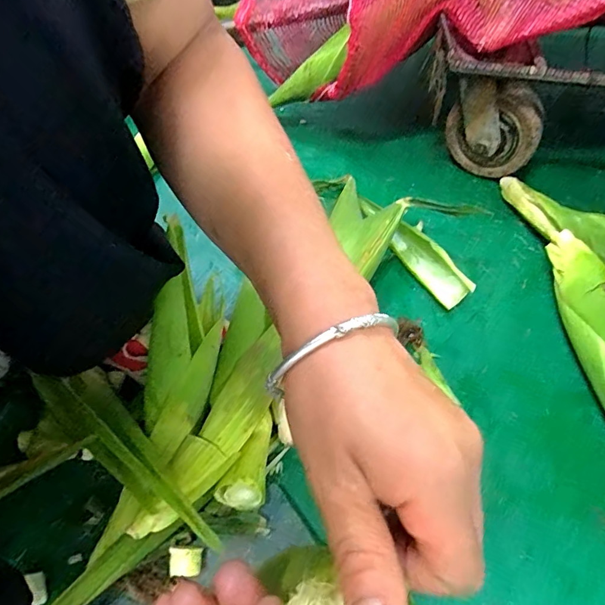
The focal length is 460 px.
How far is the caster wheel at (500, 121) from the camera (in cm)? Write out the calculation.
Endpoints: (492, 78), (492, 179)
Real span ≈ 13.6 cm
Apparent span = 179 - 78 = 101 px
Distance = focal length · real span / apparent span = 460 · 13.6 / 101 = 61.9 cm
